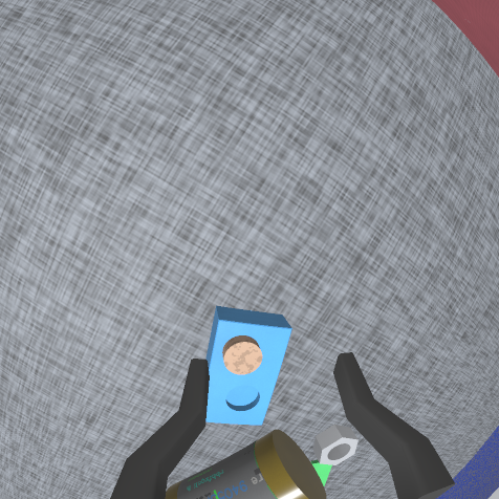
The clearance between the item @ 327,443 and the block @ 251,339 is 6.6 cm.
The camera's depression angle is 75 degrees.
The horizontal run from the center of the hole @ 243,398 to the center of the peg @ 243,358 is 3.4 cm.
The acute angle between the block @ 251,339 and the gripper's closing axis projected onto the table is 77 degrees.
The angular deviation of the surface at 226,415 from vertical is 90 degrees.
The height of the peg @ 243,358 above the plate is 0.8 cm.
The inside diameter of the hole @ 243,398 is 2.1 cm.
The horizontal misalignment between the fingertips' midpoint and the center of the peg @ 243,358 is 1.3 cm.
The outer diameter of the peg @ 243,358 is 2.1 cm.
